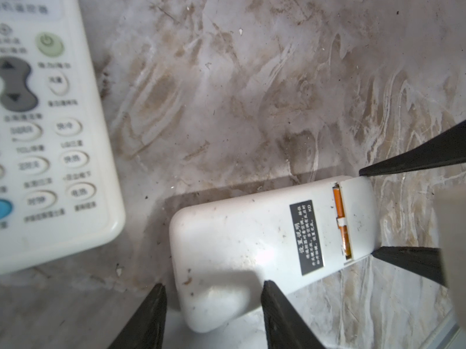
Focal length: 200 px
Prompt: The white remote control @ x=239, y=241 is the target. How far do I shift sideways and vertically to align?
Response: 0.014 meters to the right and 0.019 meters up

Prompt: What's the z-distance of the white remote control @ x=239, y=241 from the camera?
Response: About 0.099 meters

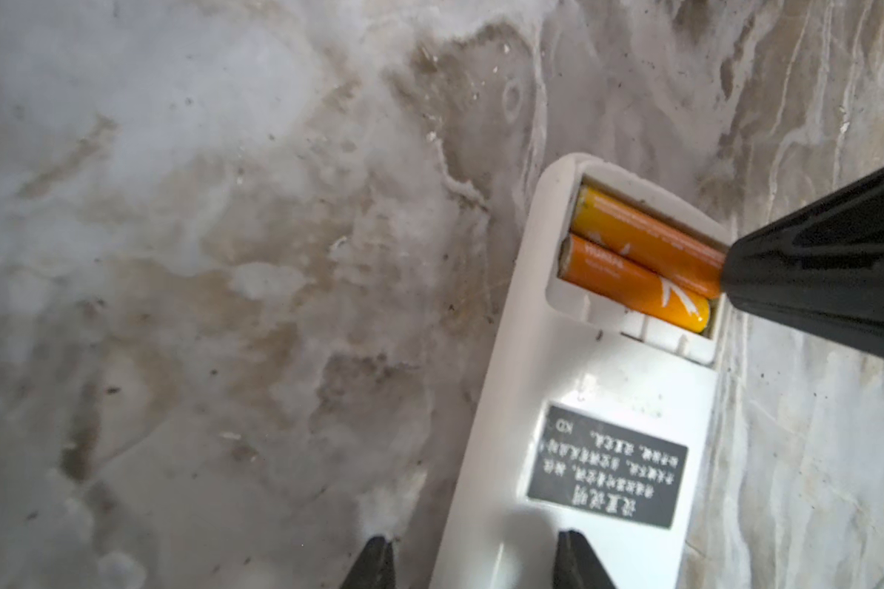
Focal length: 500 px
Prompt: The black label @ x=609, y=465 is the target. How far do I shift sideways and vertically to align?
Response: 0.029 meters to the right and 0.011 meters up

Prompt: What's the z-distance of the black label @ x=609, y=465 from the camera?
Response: About 0.101 meters

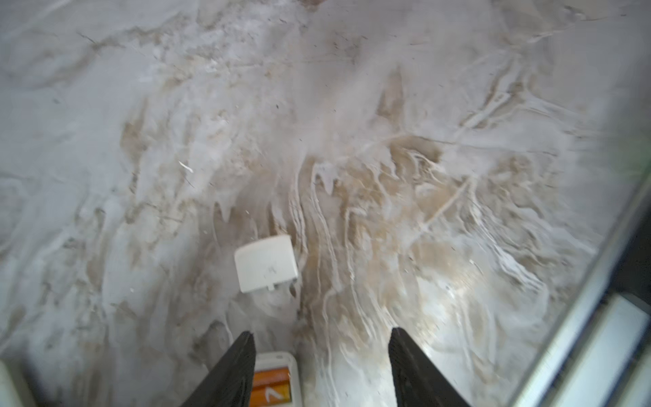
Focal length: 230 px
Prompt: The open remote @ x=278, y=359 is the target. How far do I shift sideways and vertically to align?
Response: 0.029 meters to the left and 0.071 meters down

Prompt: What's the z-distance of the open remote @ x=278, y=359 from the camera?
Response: About 0.163 meters

